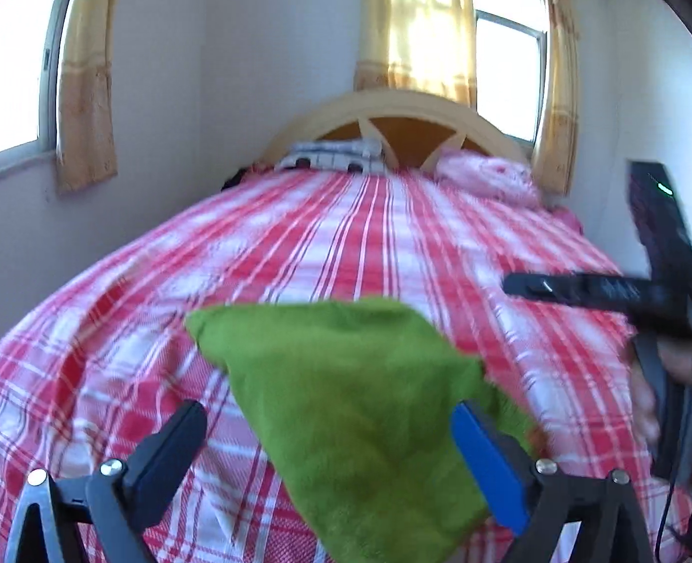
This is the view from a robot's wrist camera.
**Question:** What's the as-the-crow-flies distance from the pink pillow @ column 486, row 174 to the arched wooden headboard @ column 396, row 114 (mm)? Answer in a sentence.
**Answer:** As the crow flies, the pink pillow @ column 486, row 174 to the arched wooden headboard @ column 396, row 114 is 675 mm.

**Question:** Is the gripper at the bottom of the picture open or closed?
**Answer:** The gripper is open.

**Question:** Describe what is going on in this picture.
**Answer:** A green cloth lies spread on a bed with a red, pink and white plaid cover, and dark gripper jaws are in front of it. At the far end of the bed are pillows and a wooden headboard, with yellowish curtains at the windows. On the right, a hand holds another dark device that looks like a gripper.

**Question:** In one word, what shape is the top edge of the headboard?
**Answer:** Curved

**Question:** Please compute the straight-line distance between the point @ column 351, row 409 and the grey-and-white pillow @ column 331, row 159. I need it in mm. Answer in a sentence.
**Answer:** From the point @ column 351, row 409 to the grey-and-white pillow @ column 331, row 159 it is 1551 mm.

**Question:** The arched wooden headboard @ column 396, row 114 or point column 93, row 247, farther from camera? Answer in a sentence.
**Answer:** Of the arched wooden headboard @ column 396, row 114 and point column 93, row 247, the more distant from the viewpoint is the arched wooden headboard @ column 396, row 114.

